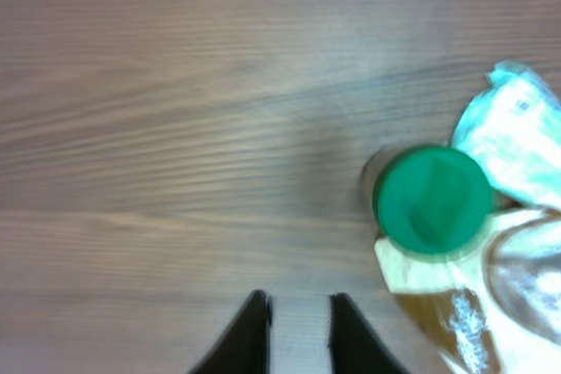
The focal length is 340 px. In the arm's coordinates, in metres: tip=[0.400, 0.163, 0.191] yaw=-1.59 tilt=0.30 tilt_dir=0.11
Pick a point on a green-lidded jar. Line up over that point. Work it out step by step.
Green-lidded jar: pixel (424, 182)
Spot straight below the gripper: (319, 196)
Gap right in the image ≈ 0.063 m
Gap up in the image ≈ 0.023 m
Image right, in the arm's axes = (cos(yaw), sin(yaw)) = (cos(-1.59), sin(-1.59)) = (-0.019, -1.000)
Image up, in the arm's axes = (-sin(yaw), cos(yaw)) = (1.000, -0.019)
Move = gap right · image right + gap up · image up = 0.063 · (-0.019, -1.000) + 0.023 · (1.000, -0.019) = (0.022, -0.063) m
Goal = tip + move = (0.400, 0.163) + (0.022, -0.063) = (0.422, 0.100) m
Distance to move = √(0.022² + (-0.063)²) = 0.067 m
Lined up before moving (within 0.02 m)? 0.067 ≥ 0.02, so no
